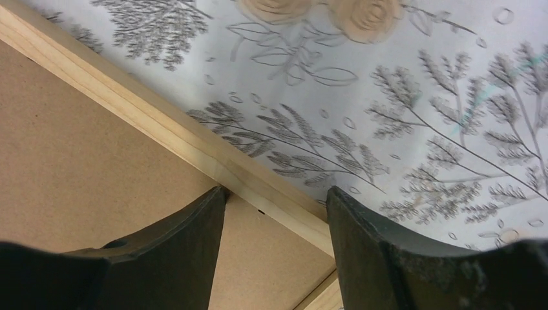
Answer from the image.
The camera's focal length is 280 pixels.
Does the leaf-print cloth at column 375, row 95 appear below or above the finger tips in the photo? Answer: above
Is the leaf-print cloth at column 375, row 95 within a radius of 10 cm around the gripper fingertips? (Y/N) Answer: Y
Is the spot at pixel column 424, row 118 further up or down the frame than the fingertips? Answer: up
